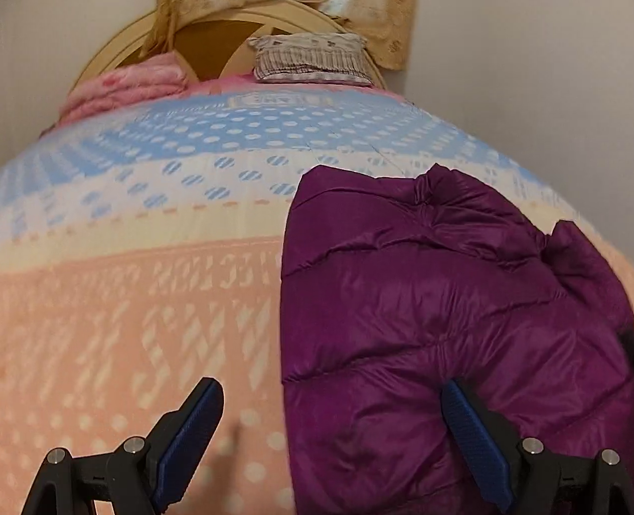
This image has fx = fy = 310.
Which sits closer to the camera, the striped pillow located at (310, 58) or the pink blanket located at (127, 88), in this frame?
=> pink blanket
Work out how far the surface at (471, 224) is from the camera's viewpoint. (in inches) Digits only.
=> 6.5
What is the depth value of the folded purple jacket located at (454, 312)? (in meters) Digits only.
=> 0.116
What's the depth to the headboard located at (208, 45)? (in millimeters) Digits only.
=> 1209
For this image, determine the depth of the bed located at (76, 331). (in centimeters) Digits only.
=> 14.6
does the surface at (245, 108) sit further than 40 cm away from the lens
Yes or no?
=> Yes.
